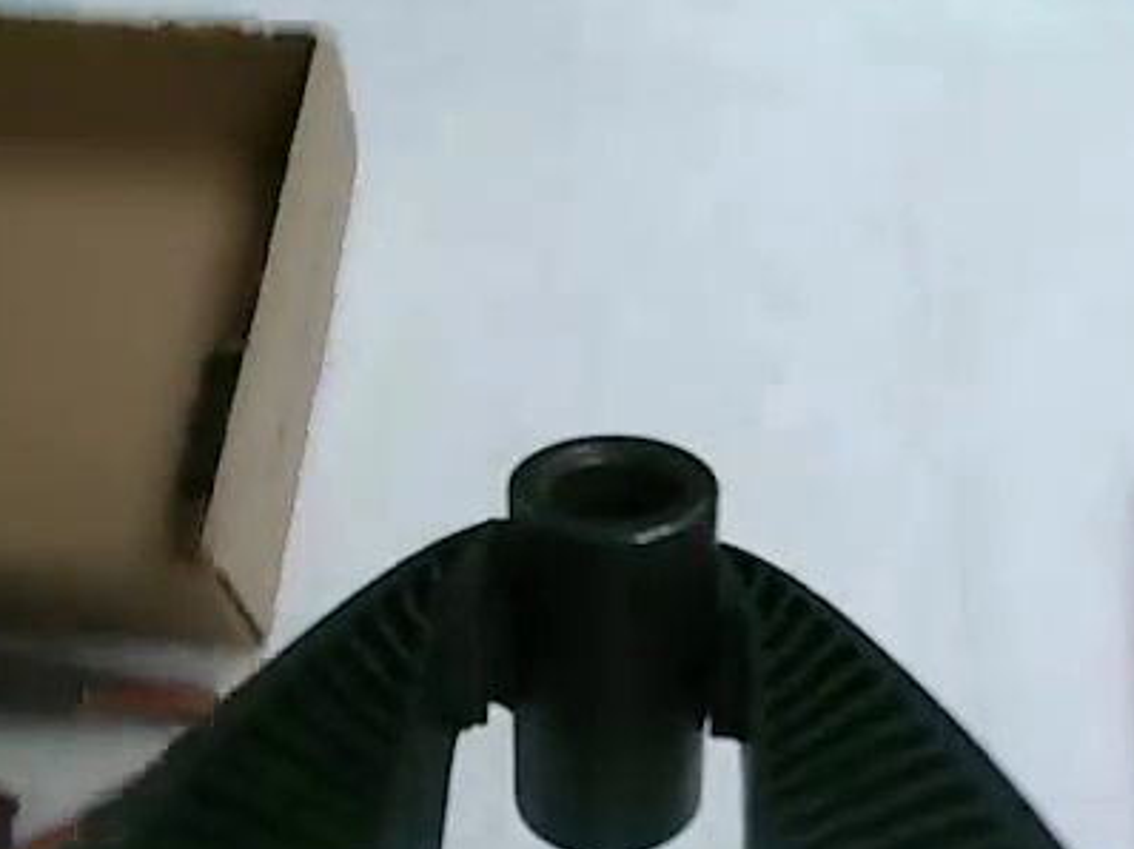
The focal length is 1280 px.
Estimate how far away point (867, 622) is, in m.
0.325
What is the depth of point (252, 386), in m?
0.300
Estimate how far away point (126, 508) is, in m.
0.336
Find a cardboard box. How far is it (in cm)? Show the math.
Location: (27, 254)
Edge pixels: (4, 629), (42, 20)
Size in the image = √((42 − 4)² + (629 − 20)²) = 610 px
Actual size ≈ 16.4 cm
Depth = focal length × actual size / size in the image = 1280 × 16.4 / 610 = 34.4 cm
